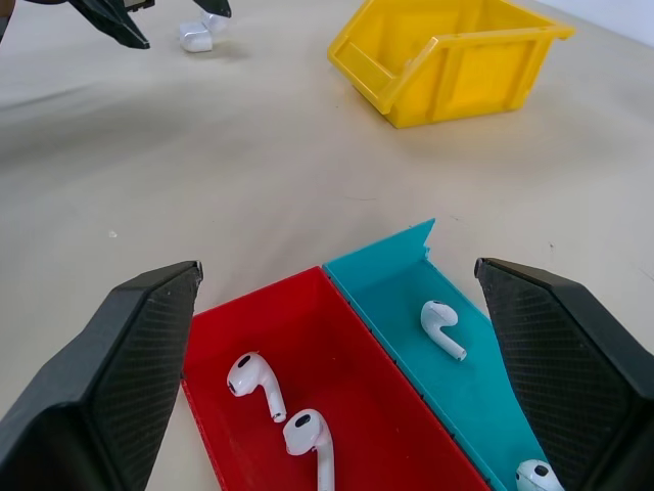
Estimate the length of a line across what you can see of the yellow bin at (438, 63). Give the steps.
Real size ≈ 19.6 cm
Edges: (334, 63), (541, 63)
Apparent size = 541 − 334 = 207 px
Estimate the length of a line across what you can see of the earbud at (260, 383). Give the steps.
Real size ≈ 2.7 cm
Edges: (233, 366), (282, 398)
Apparent size = √((282 − 233)² + (398 − 366)²) = 59 px
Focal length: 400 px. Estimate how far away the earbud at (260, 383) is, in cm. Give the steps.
Depth = focal length × real size ÷ apparent size = 400 × 2.7 ÷ 59 = 18.3 cm
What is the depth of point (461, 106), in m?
0.373
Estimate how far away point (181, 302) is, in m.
0.089
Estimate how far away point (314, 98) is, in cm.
41.6
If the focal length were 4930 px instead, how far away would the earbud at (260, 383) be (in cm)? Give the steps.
Depth = focal length × real size ÷ apparent size = 4930 × 2.7 ÷ 59 = 225.6 cm
